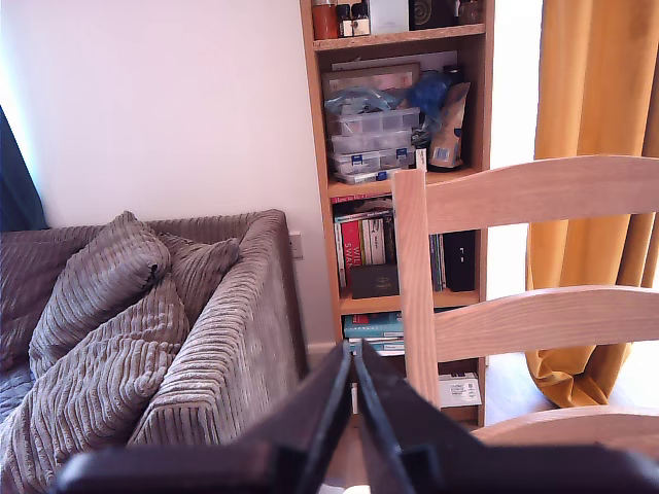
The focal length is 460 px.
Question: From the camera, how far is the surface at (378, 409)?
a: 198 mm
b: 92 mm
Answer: b

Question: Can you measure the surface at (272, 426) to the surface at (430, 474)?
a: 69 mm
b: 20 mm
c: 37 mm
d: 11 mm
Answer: c

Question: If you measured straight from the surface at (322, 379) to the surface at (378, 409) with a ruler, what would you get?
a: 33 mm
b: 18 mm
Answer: b

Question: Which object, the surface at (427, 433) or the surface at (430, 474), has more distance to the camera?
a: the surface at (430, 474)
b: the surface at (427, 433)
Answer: b

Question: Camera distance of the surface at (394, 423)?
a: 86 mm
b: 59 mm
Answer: a

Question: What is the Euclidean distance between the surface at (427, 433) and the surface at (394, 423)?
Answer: 7 mm

